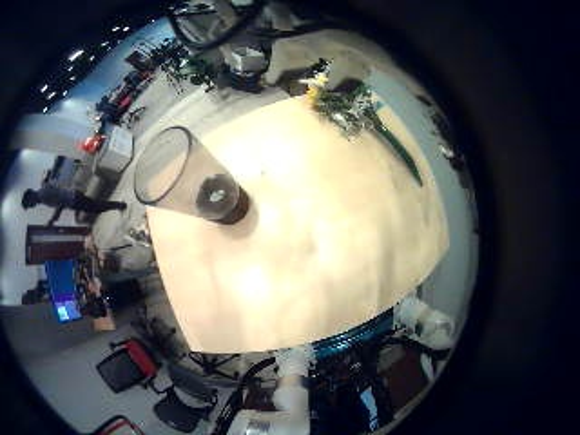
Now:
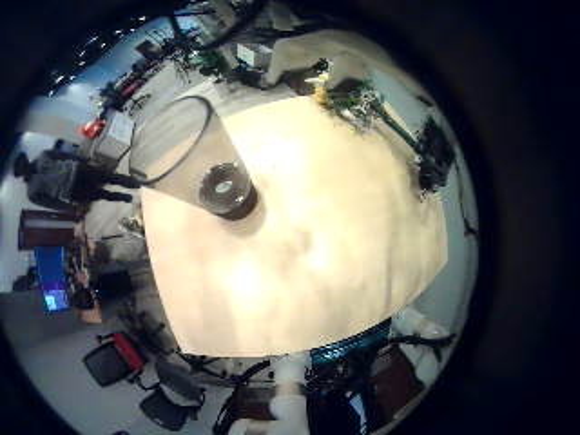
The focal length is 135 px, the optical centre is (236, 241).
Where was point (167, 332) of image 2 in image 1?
[179, 337]
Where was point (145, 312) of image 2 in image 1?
[157, 318]
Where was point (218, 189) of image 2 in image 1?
[212, 198]
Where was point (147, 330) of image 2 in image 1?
[159, 336]
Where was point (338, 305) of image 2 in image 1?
[336, 298]
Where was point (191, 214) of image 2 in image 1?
[192, 222]
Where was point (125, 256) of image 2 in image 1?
[135, 265]
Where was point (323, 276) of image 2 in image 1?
[319, 270]
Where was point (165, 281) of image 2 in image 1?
[173, 285]
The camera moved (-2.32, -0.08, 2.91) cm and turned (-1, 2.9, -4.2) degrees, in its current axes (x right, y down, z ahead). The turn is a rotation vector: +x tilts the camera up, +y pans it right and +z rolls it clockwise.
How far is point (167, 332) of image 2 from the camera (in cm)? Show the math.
Match in image 1: (179, 337)
Lens distortion: too large to triangulate
Estimated depth ≈ 133.1 cm
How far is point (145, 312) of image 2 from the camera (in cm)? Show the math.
Match in image 1: (157, 318)
Lens distortion: too large to triangulate
Estimated depth ≈ 142.1 cm
